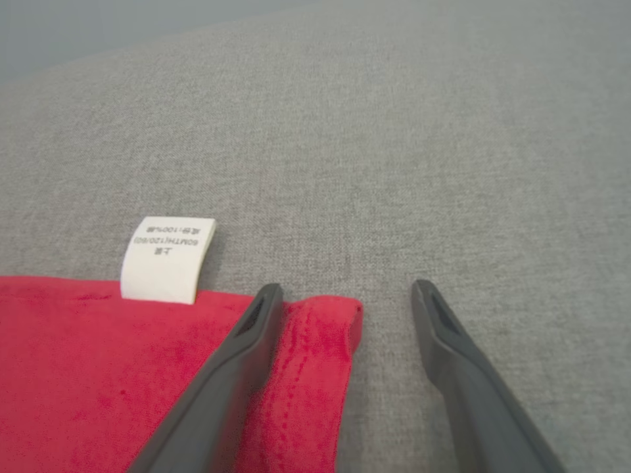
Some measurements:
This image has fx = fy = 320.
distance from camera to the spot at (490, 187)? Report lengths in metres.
0.116
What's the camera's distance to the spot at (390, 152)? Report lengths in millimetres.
137
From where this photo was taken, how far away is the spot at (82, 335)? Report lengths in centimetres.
12.3
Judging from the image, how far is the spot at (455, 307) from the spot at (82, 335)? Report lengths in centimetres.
13.3
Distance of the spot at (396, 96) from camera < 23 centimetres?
yes
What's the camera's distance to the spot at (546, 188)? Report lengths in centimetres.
11.0
